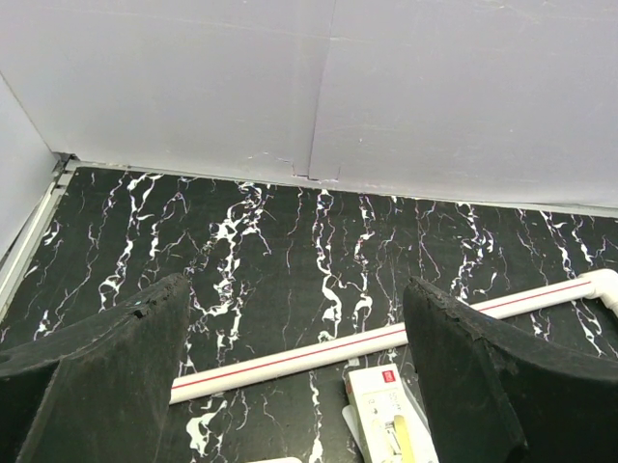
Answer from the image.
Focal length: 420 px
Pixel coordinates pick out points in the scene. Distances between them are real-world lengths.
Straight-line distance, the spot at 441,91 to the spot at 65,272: 52 centimeters.
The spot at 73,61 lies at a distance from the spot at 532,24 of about 52 centimeters.
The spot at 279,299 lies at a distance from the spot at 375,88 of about 28 centimeters.
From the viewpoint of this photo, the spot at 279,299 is 52 centimeters away.
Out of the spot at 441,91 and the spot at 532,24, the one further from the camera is the spot at 441,91.
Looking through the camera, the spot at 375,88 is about 49 centimeters away.
